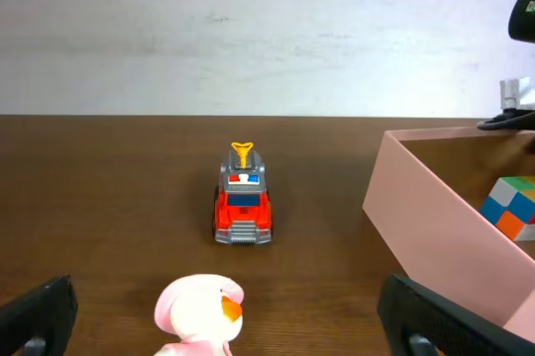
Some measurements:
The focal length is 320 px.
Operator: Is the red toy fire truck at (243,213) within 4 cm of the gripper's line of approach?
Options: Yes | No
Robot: No
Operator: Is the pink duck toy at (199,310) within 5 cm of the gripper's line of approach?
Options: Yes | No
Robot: No
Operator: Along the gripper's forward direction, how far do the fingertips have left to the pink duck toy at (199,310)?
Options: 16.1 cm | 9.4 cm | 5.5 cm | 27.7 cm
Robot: 9.4 cm
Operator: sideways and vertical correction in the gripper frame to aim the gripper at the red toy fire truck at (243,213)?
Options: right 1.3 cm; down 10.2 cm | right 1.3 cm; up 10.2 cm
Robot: right 1.3 cm; down 10.2 cm
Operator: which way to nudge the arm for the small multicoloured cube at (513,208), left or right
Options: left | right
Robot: right
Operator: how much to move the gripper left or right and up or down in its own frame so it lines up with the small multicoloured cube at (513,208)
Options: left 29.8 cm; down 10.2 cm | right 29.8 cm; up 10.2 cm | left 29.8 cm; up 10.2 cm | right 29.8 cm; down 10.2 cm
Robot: right 29.8 cm; down 10.2 cm
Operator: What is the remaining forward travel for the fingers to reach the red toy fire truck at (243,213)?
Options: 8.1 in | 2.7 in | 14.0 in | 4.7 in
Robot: 8.1 in
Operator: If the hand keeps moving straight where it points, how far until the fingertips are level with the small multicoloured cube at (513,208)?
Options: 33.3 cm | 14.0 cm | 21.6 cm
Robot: 21.6 cm
